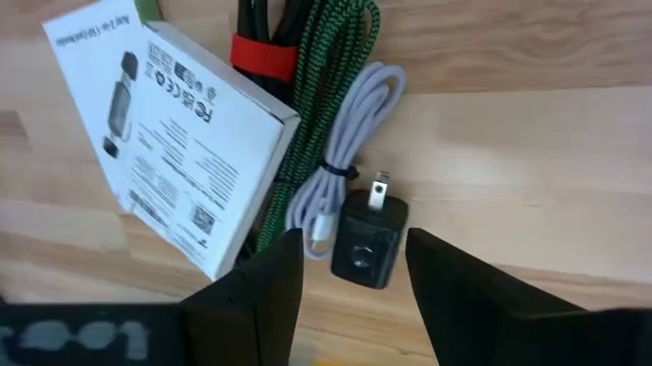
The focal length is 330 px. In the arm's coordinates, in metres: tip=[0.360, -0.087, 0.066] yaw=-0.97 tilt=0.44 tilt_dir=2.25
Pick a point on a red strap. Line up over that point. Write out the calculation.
Red strap: at (268, 60)
Going straight down, the gripper lands at: (407, 175)
Gap right in the image ~ -0.059 m
Gap up in the image ~ 0.057 m
Image right, in the arm's axes = (cos(yaw), sin(yaw)) = (cos(-0.97), sin(-0.97)) = (0.565, -0.825)
Image up, in the arm's axes = (-sin(yaw), cos(yaw)) = (0.825, 0.565)
Move = gap right * image right + gap up * image up = -0.059 * (0.565, -0.825) + 0.057 * (0.825, 0.565) = (0.014, 0.081) m
Target = tip + move = (0.360, -0.087) + (0.014, 0.081) = (0.374, -0.006) m
Length of the move = sqrt(0.014**2 + 0.081**2) = 0.082 m
Lined up to begin with (within 0.02 m)? 0.082 >= 0.02, so no
